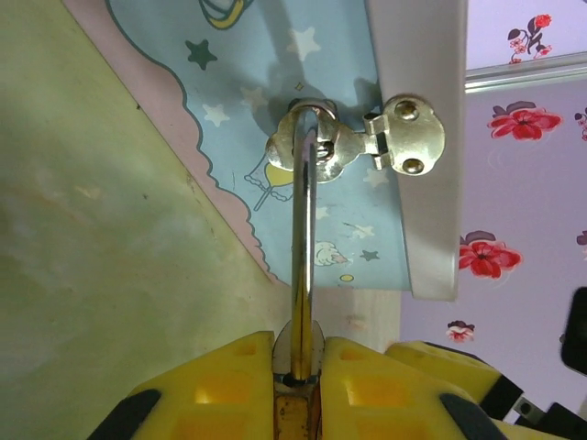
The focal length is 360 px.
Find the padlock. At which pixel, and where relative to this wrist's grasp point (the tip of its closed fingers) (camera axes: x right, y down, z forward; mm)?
[295,407], offset (-1, 6, -27)

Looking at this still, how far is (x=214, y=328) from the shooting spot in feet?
0.389

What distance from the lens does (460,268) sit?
25.56 inches

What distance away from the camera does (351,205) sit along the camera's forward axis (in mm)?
107

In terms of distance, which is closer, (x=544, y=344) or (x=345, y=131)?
(x=345, y=131)

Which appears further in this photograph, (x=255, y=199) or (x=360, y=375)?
(x=255, y=199)

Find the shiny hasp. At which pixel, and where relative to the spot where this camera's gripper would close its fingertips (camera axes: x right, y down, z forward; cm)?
[354, 147], offset (1.2, -4.6, -1.6)

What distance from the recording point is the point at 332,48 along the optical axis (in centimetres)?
6.6

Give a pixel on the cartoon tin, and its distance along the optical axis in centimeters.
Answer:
(265,65), 7.2 centimeters

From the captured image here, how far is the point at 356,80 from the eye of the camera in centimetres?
7.1

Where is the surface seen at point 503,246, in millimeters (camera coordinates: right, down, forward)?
(373, 47, 634)

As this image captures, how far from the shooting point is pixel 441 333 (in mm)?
627

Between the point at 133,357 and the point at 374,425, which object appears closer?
the point at 374,425

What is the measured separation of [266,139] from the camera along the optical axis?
9.0 centimetres

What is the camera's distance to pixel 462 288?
0.637 meters

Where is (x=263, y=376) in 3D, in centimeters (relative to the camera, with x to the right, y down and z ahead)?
(-0.6, 3.0, 6.9)

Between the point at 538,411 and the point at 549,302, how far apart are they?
1.631 feet

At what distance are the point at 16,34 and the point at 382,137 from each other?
7.2 centimetres

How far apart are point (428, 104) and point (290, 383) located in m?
0.061

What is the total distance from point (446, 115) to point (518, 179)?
706 mm
